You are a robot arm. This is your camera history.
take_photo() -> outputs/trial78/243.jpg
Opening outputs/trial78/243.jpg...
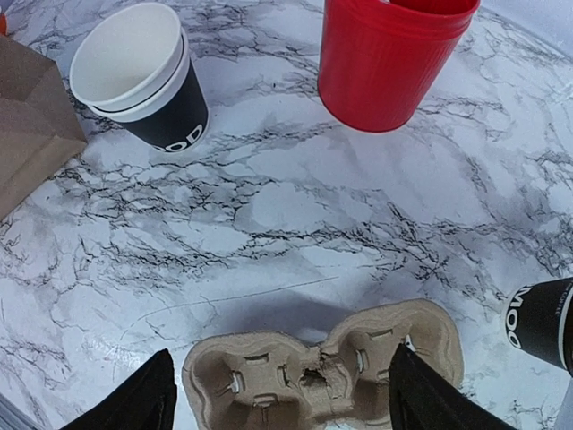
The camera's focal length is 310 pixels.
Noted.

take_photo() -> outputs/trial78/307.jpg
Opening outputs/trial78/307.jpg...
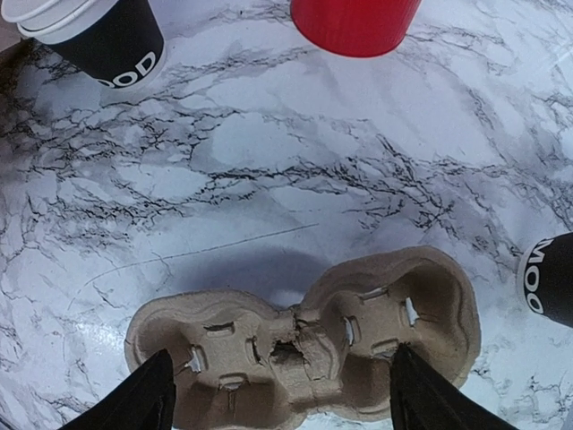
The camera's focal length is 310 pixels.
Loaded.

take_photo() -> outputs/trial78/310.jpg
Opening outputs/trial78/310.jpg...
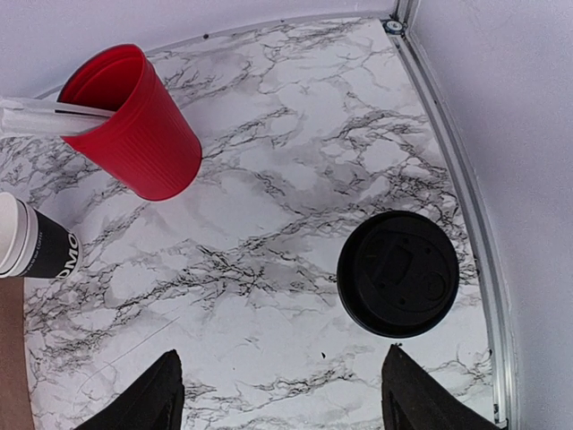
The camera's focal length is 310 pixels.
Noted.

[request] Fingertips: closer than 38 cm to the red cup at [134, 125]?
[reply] Yes
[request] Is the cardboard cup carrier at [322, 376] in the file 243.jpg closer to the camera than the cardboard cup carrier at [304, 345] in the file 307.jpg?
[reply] No
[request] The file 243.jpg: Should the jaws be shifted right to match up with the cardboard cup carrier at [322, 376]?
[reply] Yes
